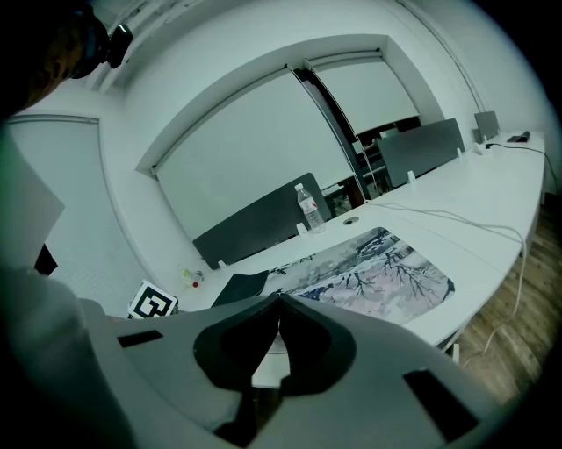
Input: Next: point (347, 279) or point (169, 167), which is closer to the camera?
Output: point (347, 279)
Input: Say the depth of point (292, 143).
Output: 69.2 centimetres
Input: What is the depth value of point (313, 243)?
Output: 51.5 centimetres
Input: Give me the range from the camera to point (347, 111).
Output: 64.3 centimetres
Input: Quick one: depth of point (345, 131)?
Output: 70.0 centimetres
Input: Let me know the depth of point (367, 162).
Output: 72.9 centimetres
